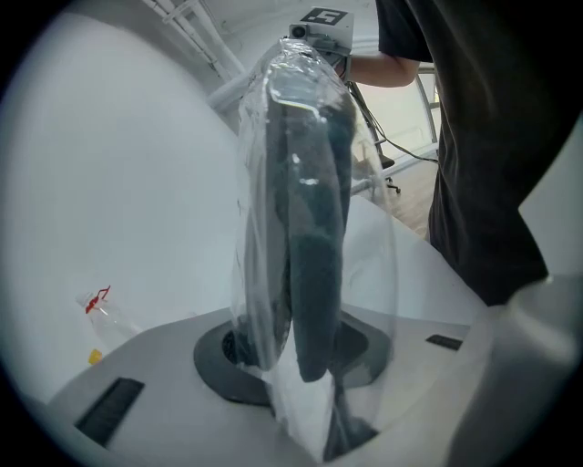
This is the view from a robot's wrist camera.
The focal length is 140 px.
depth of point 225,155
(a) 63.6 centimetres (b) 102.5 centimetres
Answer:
b
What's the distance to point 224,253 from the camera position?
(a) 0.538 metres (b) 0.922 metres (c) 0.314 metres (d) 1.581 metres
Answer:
a
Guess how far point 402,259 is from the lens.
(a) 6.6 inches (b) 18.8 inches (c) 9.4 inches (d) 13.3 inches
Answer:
c
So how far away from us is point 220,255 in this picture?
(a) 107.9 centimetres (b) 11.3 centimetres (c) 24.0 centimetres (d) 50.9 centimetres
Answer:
d
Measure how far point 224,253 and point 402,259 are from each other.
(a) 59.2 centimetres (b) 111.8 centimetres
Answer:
a
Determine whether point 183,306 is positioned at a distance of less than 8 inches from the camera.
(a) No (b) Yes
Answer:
a
